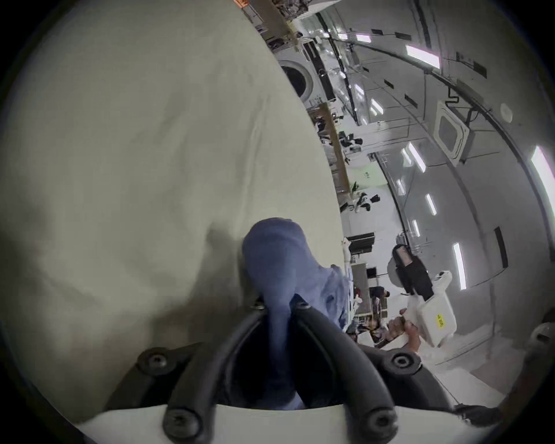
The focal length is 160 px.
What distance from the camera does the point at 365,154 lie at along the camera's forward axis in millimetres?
6195

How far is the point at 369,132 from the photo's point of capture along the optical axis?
5.414m

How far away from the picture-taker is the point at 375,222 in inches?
171.69

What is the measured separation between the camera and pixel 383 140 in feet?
17.970

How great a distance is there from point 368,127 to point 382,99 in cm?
224.6

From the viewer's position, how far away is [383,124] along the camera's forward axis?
5164 millimetres

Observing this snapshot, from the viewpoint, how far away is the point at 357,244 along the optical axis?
19.615ft

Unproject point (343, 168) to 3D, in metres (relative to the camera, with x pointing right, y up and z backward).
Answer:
(0.841, 0.698, -1.935)

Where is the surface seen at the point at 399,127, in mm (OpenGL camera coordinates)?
(5001, 3900, -4833)

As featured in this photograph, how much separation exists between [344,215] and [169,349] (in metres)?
5.111

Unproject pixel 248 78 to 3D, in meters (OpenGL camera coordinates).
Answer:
(-0.047, 0.230, -0.194)

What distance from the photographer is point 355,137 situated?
575.4cm

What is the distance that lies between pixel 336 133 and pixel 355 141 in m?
3.080

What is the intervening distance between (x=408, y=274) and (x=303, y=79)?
1496 mm

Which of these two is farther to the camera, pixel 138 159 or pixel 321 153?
pixel 321 153

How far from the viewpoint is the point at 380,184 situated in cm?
448.6

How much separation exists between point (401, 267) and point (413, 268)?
2.6 centimetres

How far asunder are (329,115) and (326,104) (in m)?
0.121

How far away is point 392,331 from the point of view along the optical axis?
0.229m
